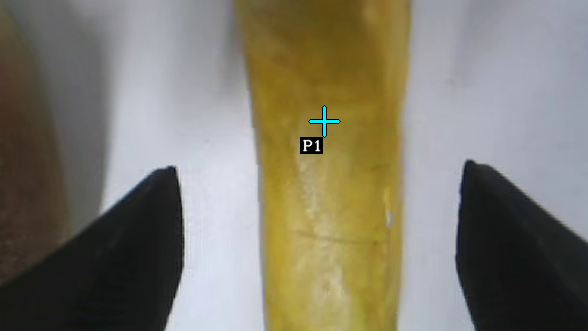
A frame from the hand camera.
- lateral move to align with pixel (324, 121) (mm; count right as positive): 1
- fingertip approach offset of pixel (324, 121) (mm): 16
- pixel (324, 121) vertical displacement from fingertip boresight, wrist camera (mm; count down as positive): -12
